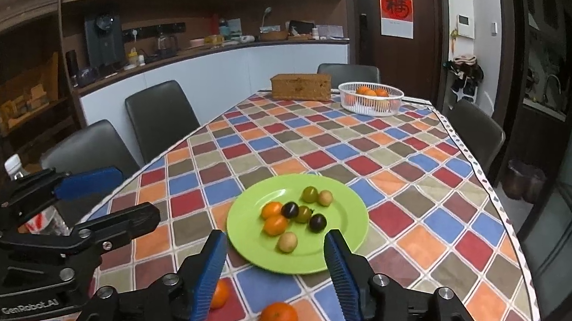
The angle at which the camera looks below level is 30°.
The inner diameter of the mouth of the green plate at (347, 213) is 19.3 centimetres.
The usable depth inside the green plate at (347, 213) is 1.6 centimetres.
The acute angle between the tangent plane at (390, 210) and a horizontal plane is 0°.
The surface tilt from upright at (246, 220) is 71°.
